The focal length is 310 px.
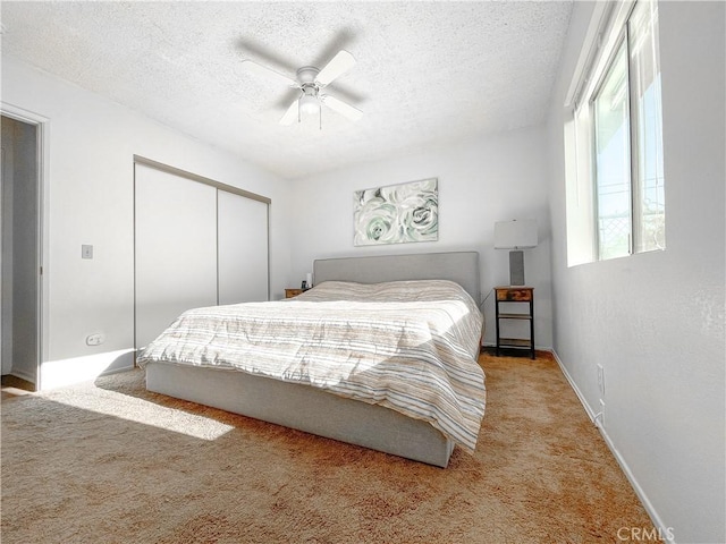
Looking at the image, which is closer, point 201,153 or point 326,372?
point 326,372

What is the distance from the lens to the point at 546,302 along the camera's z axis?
3.32m

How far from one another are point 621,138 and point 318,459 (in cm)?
213

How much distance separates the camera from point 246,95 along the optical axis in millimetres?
2730

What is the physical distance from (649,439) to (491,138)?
11.0ft

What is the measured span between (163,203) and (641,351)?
3881 mm

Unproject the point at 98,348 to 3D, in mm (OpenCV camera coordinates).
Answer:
(-2291, 662, 2670)

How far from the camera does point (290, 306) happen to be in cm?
223

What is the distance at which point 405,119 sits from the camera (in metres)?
3.20

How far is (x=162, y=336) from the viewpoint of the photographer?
215 cm

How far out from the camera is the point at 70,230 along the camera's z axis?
8.27ft

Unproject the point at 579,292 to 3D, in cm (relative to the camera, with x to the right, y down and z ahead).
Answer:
(139, 14, 199)

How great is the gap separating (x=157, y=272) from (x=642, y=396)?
376cm

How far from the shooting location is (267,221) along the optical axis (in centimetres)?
455

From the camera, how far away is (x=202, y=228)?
144 inches

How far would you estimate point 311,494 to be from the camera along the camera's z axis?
3.78 ft

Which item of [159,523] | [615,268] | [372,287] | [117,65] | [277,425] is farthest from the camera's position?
[372,287]

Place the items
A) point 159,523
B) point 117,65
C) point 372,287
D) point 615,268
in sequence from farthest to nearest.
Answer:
1. point 372,287
2. point 117,65
3. point 615,268
4. point 159,523

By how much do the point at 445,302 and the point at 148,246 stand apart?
293 cm

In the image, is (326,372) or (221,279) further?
(221,279)

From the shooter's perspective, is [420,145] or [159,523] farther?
[420,145]

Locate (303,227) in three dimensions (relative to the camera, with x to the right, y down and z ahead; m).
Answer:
(-0.93, -0.70, 4.81)

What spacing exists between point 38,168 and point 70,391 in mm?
1739
